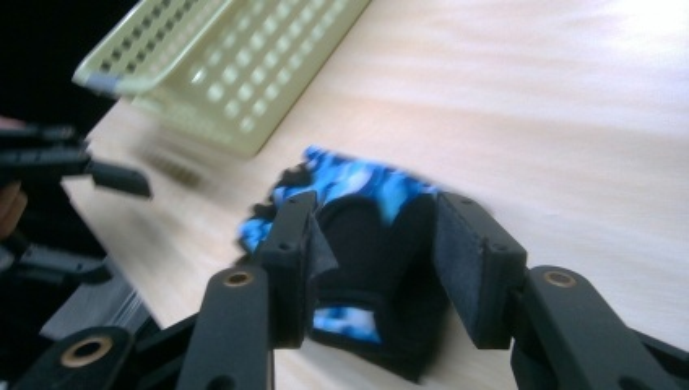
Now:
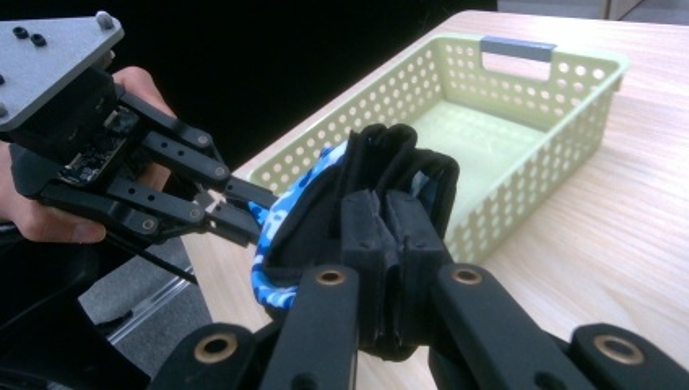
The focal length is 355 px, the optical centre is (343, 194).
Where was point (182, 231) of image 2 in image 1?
moved
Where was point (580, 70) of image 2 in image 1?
out of view
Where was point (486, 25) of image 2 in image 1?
out of view
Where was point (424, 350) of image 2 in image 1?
[284, 146]
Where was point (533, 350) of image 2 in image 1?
on the gripper
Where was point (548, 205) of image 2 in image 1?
out of view
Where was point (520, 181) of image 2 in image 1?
out of view
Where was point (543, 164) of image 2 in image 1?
out of view
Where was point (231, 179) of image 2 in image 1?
moved
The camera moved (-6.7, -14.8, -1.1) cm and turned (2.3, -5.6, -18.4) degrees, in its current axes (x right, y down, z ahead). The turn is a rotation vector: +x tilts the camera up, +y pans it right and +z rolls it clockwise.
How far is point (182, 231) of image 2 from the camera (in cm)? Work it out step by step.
Match in image 1: it moved, so can't triangulate
Estimated depth: about 18.5 cm
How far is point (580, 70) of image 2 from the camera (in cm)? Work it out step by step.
Match in image 1: out of view, so can't triangulate
Estimated depth: about 30.7 cm
